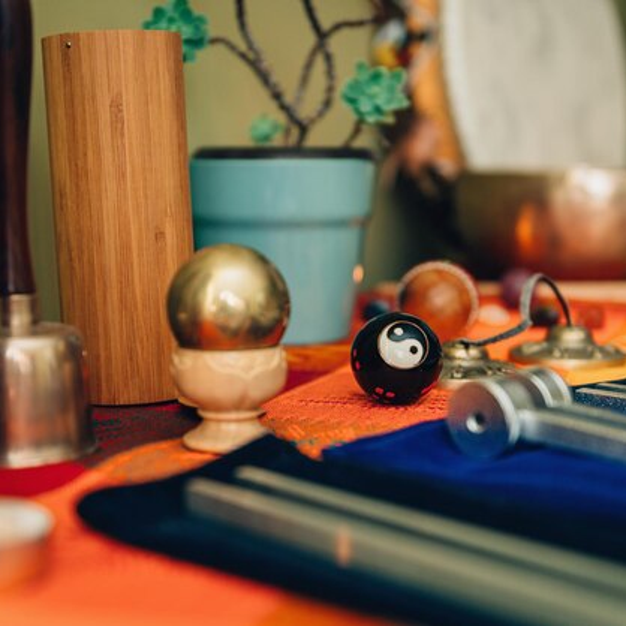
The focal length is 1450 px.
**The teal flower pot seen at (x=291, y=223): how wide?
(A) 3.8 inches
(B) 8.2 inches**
A

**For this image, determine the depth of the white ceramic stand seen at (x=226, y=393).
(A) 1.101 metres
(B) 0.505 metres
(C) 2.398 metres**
B

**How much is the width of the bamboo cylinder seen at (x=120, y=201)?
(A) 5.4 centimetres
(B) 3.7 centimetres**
A

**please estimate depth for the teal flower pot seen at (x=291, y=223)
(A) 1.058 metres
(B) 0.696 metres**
B

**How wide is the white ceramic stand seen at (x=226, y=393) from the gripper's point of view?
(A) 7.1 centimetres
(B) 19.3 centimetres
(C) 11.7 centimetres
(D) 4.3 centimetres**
D

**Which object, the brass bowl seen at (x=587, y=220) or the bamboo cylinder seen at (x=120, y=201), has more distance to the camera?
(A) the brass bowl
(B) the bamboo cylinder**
A

